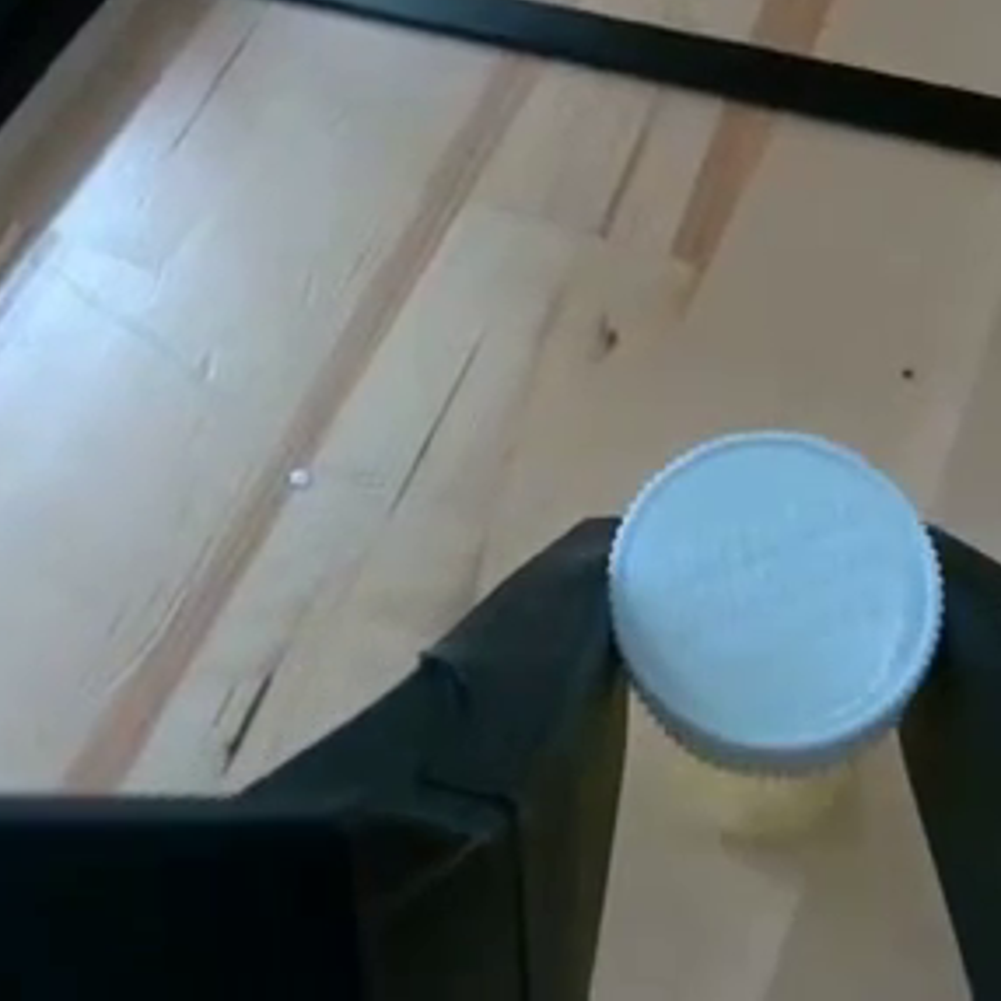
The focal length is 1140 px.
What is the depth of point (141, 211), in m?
0.197
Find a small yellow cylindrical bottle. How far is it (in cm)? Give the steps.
Pixel: (768, 659)
Opposite edges: (677, 456), (869, 744)
Size in pixels = sqrt((869 - 677)^2 + (744 - 456)^2) = 346 px
Real size ≈ 2.7 cm
Distance = focal length * real size / size in pixels = 1140 * 2.7 / 346 = 8.9 cm
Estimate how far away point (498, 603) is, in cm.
8.5
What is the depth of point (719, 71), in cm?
19.4
